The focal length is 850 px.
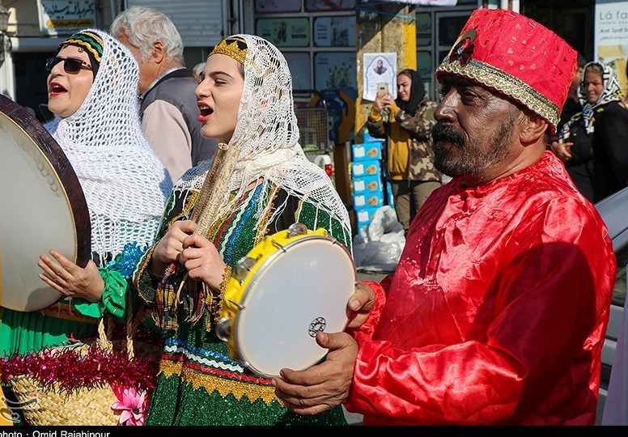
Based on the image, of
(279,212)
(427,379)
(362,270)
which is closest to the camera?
(427,379)

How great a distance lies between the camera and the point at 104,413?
10.0ft

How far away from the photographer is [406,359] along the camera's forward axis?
192 centimetres

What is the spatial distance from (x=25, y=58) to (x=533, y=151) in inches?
640

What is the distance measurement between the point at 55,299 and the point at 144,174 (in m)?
0.75

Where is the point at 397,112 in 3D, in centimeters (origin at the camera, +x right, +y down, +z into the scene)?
(85, -107, 863)

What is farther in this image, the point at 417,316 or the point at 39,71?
the point at 39,71

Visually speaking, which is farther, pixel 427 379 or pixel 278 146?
pixel 278 146

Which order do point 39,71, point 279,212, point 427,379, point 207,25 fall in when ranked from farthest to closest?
point 39,71
point 207,25
point 279,212
point 427,379

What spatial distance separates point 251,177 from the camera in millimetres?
2996

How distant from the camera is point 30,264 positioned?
10.4 feet

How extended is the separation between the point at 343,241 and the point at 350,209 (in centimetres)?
654

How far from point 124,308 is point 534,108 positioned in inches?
69.4

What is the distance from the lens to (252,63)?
9.88 ft

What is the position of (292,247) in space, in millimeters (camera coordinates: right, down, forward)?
(-53, 71, 2109)

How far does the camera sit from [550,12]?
11441 millimetres

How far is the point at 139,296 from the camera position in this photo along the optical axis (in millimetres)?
3128

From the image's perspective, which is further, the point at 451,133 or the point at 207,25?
the point at 207,25

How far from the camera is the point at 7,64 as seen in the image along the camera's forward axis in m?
16.5

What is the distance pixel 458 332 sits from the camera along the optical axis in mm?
2094

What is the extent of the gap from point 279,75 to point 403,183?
19.5 feet

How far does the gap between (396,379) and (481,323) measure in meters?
0.30

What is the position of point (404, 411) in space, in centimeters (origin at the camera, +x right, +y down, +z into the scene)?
(20, 43, 189)
